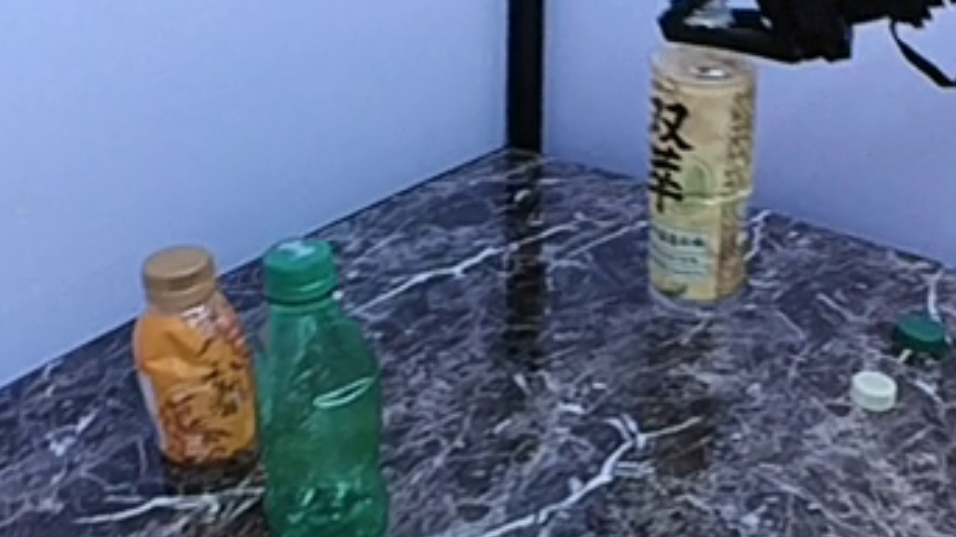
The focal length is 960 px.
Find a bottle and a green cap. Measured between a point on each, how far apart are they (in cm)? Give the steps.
Bottle: pixel (317, 367), depth ≈ 40.7 cm
Green cap: pixel (300, 269), depth ≈ 39.0 cm
Difference in the image plane ≈ 4.0 cm
Depth difference = 40.7 - 39.0 = 1.7 cm
Straight-line distance = √(difference in the image plane² + depth difference²) = √(4.0² + 1.7²) = 4.3 cm
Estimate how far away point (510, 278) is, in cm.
73.6
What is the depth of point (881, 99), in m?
0.811
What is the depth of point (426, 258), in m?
0.763
